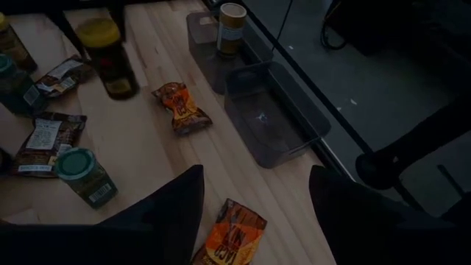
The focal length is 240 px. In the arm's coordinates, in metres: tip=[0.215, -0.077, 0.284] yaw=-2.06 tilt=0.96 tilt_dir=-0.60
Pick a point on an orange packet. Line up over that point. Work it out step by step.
Orange packet: pixel (231, 245)
Going straight down, the gripper lands at: (214, 256)
Gap right in the picture ≈ 0.025 m
Gap up in the picture ≈ 0.015 m
Picture right, in the arm's axes = (cos(yaw), sin(yaw)) = (cos(-2.06), sin(-2.06)) = (-0.470, -0.883)
Picture up, in the arm's axes = (-sin(yaw), cos(yaw)) = (0.883, -0.470)
Move = gap right × picture right + gap up × picture up = 0.025 × (-0.470, -0.883) + 0.015 × (0.883, -0.470) = (0.001, -0.029) m
Goal = tip + move = (0.215, -0.077) + (0.001, -0.029) = (0.216, -0.106) m
Length of the move = √(0.001² + (-0.029)²) = 0.029 m
Lined up already (within 0.02 m)? 0.029 ≥ 0.02, so no
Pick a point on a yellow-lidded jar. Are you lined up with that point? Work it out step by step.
Yellow-lidded jar: pixel (98, 35)
Going straight down, the gripper lands at: (214, 256)
Gap right in the picture ≈ -0.164 m
Gap up in the picture ≈ 0.210 m
Picture right, in the arm's axes = (cos(yaw), sin(yaw)) = (cos(-2.06), sin(-2.06)) = (-0.470, -0.883)
Picture up, in the arm's axes = (-sin(yaw), cos(yaw)) = (0.883, -0.470)
Move = gap right × picture right + gap up × picture up = -0.164 × (-0.470, -0.883) + 0.210 × (0.883, -0.470) = (0.263, 0.046) m
Goal = tip + move = (0.215, -0.077) + (0.263, 0.046) = (0.478, -0.031) m
Length of the move = √(0.263² + 0.046²) = 0.267 m
Lined up (within 0.02 m)? 0.267 ≥ 0.02, so no
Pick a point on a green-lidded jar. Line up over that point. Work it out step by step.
Green-lidded jar: pixel (79, 170)
Going straight down, the gripper lands at: (214, 256)
Gap right in the picture ≈ -0.173 m
Gap up in the picture ≈ 0.077 m
Picture right, in the arm's axes = (cos(yaw), sin(yaw)) = (cos(-2.06), sin(-2.06)) = (-0.470, -0.883)
Picture up, in the arm's axes = (-sin(yaw), cos(yaw)) = (0.883, -0.470)
Move = gap right × picture right + gap up × picture up = -0.173 × (-0.470, -0.883) + 0.077 × (0.883, -0.470) = (0.149, 0.117) m
Goal = tip + move = (0.215, -0.077) + (0.149, 0.117) = (0.364, 0.040) m
Length of the move = √(0.149² + 0.117²) = 0.189 m
Lined up already (within 0.02 m)? 0.189 ≥ 0.02, so no
